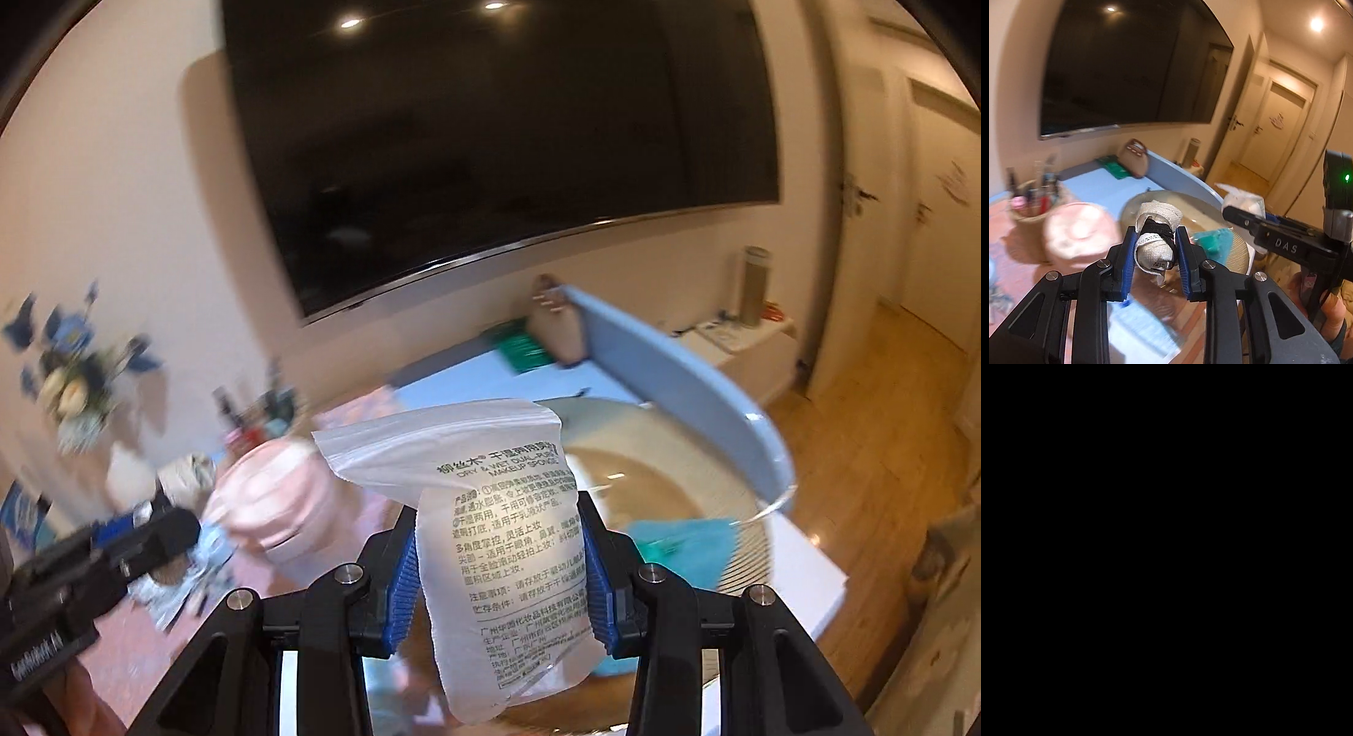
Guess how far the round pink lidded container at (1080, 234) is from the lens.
0.149 m
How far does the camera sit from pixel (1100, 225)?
0.171 m
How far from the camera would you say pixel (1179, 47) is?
0.434 m
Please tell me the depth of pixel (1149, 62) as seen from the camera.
0.382 m
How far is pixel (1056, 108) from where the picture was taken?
0.254 m
